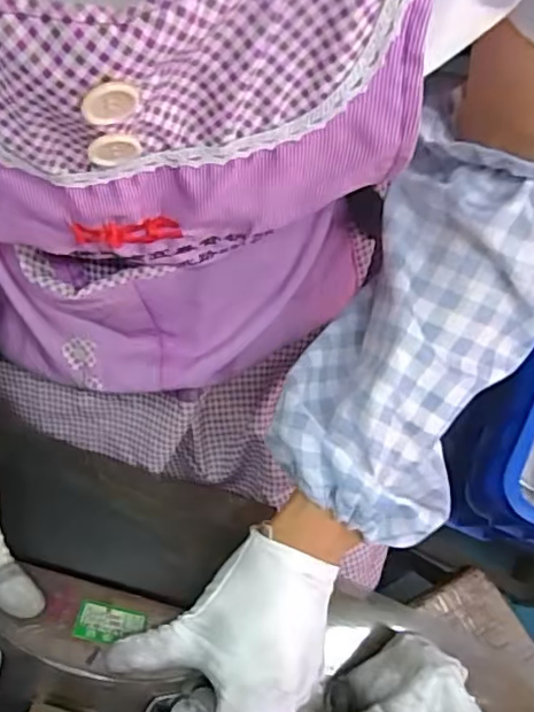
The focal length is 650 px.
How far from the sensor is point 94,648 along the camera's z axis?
1.096 ft

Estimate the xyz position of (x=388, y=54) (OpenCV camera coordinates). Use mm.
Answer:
(40, -104, 249)

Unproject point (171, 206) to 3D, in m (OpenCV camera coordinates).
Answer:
(-0.045, -0.067, 0.299)

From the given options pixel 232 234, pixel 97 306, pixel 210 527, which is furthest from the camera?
pixel 210 527

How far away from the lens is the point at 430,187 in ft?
1.182

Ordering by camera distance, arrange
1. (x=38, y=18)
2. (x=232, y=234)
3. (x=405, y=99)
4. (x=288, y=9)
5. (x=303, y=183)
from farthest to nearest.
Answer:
(x=232, y=234) > (x=303, y=183) > (x=405, y=99) > (x=288, y=9) > (x=38, y=18)

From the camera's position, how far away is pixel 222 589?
0.339 meters

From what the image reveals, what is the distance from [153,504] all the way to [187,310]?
13.4 cm

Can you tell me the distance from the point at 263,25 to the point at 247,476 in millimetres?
361

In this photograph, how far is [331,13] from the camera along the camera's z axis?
9.28 inches

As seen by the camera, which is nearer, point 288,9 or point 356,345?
point 288,9

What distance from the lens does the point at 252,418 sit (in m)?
0.504

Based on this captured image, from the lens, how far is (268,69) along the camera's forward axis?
0.829 ft

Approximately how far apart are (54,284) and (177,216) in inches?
4.66

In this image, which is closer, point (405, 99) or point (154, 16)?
point (154, 16)

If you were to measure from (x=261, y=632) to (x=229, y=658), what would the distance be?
0.022 meters

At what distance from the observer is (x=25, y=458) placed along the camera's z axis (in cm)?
43.0

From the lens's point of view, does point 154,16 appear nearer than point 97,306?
Yes

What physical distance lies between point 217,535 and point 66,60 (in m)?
0.314

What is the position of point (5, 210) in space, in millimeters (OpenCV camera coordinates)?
(-125, -68, 300)

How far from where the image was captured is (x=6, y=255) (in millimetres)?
402

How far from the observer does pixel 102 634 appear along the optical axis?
1.127 ft

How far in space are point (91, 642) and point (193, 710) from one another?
0.066 meters
